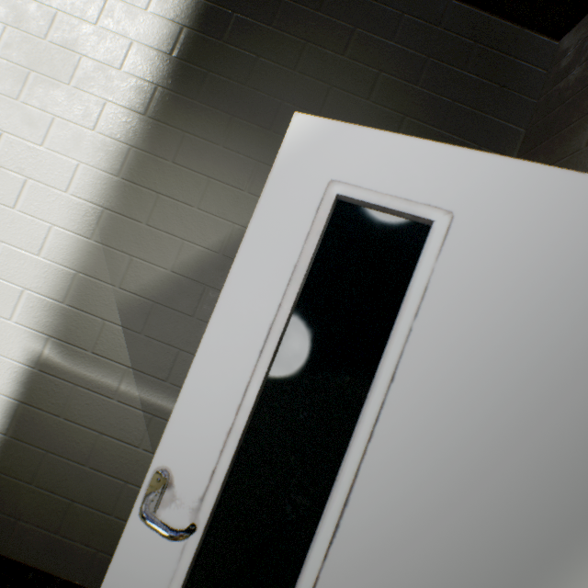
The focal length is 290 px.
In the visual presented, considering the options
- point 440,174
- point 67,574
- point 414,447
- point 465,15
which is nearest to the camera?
point 414,447

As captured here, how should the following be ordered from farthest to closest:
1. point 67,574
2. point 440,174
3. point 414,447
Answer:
point 67,574 → point 440,174 → point 414,447

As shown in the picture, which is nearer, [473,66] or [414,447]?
[414,447]

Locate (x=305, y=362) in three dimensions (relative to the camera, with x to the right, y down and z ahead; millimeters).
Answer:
(30, 178, 766)

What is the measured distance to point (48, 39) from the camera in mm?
1462

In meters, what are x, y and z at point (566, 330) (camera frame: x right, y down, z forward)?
(0.58, 0.08, 0.63)

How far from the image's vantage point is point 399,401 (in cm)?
68

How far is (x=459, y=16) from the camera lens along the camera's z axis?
152 centimetres

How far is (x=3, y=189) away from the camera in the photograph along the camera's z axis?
143 cm

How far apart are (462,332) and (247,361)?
1.73ft

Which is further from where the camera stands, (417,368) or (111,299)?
(111,299)

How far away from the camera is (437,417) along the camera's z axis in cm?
66

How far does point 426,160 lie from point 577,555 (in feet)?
2.93

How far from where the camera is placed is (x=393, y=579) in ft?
2.09

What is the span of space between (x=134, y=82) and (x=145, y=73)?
69mm

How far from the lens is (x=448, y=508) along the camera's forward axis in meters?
0.63

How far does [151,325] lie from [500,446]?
1392 millimetres

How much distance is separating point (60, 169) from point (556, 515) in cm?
215

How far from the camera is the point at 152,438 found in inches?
55.2

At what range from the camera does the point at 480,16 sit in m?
1.52

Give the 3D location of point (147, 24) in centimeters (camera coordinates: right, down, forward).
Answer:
(-74, -135, 148)

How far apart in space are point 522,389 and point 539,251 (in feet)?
1.01

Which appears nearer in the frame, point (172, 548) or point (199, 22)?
point (172, 548)
